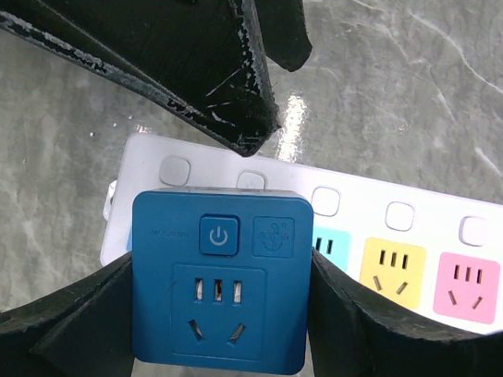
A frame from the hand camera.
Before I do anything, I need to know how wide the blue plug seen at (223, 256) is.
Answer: 57 millimetres
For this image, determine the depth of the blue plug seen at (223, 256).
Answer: 116 millimetres
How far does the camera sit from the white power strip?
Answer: 197 millimetres
